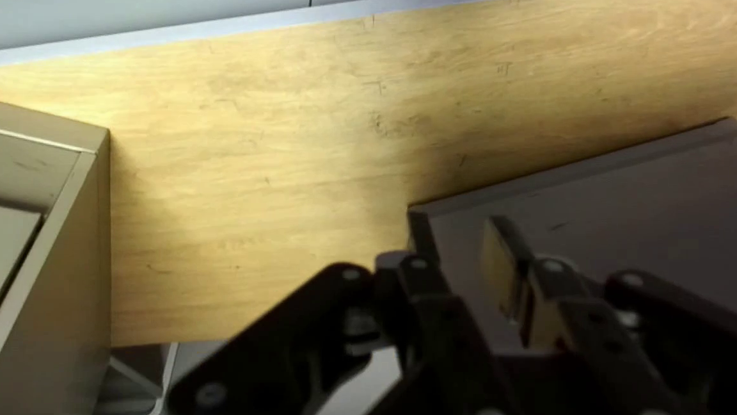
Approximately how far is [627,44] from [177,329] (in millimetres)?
784

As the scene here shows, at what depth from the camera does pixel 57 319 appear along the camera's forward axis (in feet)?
1.54

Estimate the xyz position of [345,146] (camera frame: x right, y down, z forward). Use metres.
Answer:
(-0.025, -0.065, 0.505)

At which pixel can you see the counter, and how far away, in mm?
(258, 163), 520 mm

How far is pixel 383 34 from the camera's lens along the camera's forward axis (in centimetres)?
40.7

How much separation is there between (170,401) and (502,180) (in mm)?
514

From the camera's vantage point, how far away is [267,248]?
2.111 ft

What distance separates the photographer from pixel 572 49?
42.3cm

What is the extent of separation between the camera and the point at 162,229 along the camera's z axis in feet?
1.98

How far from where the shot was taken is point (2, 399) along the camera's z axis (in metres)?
0.37

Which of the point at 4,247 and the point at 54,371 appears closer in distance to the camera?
the point at 4,247

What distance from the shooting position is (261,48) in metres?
0.41

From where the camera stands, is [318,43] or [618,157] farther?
[618,157]

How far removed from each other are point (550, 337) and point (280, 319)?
61 mm

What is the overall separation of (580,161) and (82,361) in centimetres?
69.1

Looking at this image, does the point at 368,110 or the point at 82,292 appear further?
the point at 82,292

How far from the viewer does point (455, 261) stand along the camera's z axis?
495mm

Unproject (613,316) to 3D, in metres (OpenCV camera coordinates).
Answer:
(0.051, 0.023, 0.099)
